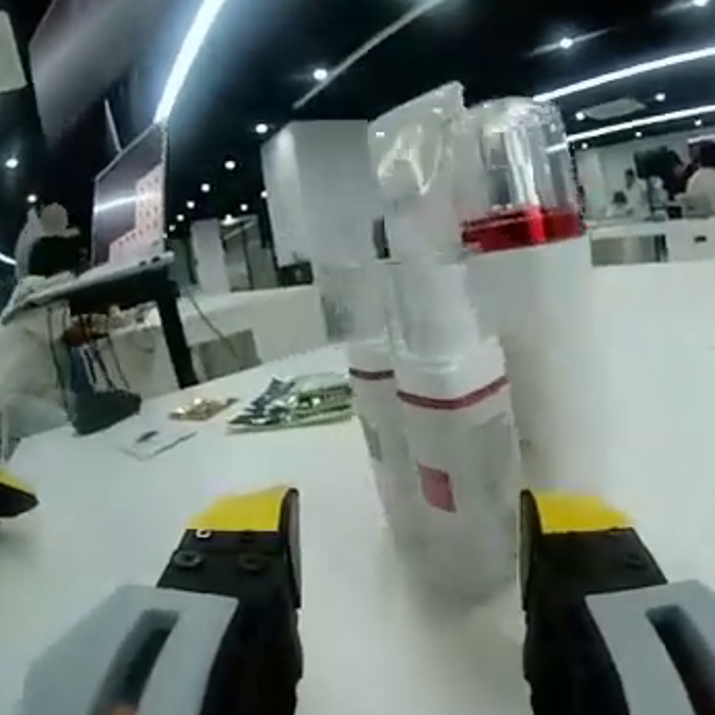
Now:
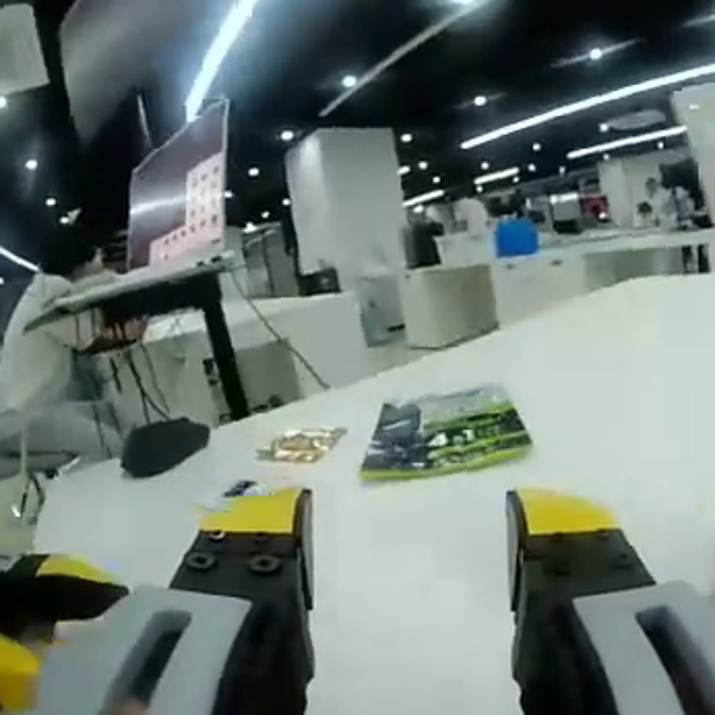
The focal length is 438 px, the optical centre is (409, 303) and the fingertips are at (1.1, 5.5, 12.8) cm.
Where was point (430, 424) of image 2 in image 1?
[295, 393]
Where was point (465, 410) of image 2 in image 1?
[324, 383]
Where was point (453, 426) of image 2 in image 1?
[306, 395]
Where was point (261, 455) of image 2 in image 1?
[172, 416]
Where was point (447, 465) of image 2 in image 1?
[290, 423]
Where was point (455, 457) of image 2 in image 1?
[299, 417]
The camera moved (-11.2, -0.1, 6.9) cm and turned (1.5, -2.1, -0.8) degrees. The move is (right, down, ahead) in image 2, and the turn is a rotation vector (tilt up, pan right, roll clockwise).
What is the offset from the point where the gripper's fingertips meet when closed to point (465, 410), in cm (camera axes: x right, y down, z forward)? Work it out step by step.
In image 1: (324, 383)
Lens distortion: small
Without the rotation = (324, 383) rotated by (-1.5, 2.1, 0.8) degrees = (339, 393)
Parallax in x = 339 - 465 = -126 px
Pixels from centre = 339 - 409 = -70 px
Depth = (focal length * move right - pixels from centre * move ahead) / parallax = (438 * (-11.2) - (-70) * 6.9) / (-126) = (-4905.6 - (-483)) / (-126) = -4422.6 / (-126) = 35.1 cm
Right of the camera ≈ 4.6 cm
Down from the camera ≈ 8.8 cm
Offset = (right, down, depth) - fingertips = (4.6, 8.8, 35.1) - (1.1, 5.5, 12.8) = (3.5, 3.3, 22.3) cm
Between the fingers? no
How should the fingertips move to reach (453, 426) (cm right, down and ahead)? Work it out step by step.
In image 1: (306, 395)
Lens distortion: small
Without the rotation = (306, 395) rotated by (-1.5, 2.1, 0.8) degrees = (321, 405)
Parallax in x = 321 - 453 = -132 px
Pixels from centre = 321 - 409 = -88 px
Depth = (focal length * move right - pixels from centre * move ahead) / parallax = (438 * (-11.2) - (-88) * 6.9) / (-132) = (-4905.6 - (-607.2)) / (-132) = -4298.4 / (-132) = 32.6 cm
Right of the camera ≈ 3.4 cm
Down from the camera ≈ 9.5 cm
Offset = (right, down, depth) - fingertips = (3.4, 9.5, 32.6) - (1.1, 5.5, 12.8) = (2.3, 4.0, 19.8) cm
Between the fingers? no
